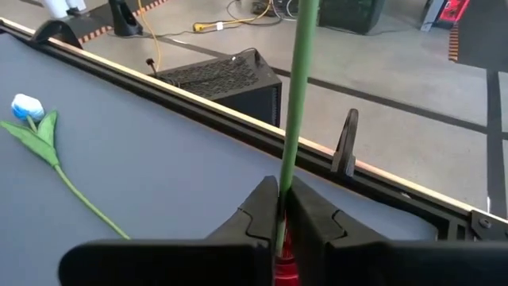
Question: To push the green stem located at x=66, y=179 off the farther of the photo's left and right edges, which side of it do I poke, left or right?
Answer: left

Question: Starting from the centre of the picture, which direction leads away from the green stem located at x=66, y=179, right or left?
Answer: right

